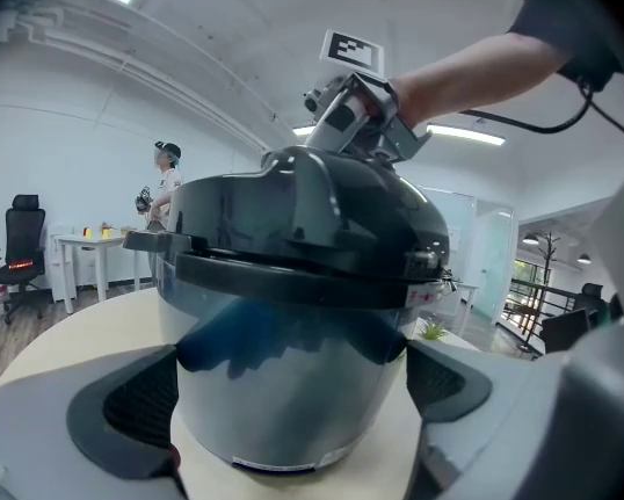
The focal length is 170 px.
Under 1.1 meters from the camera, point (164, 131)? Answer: no
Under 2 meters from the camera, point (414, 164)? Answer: no
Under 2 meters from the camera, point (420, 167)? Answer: no
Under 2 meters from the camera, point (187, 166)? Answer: no
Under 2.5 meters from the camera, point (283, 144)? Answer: no
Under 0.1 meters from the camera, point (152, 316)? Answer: no
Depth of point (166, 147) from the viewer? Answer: 1.34 meters
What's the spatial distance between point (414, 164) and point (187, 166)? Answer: 4.44 meters
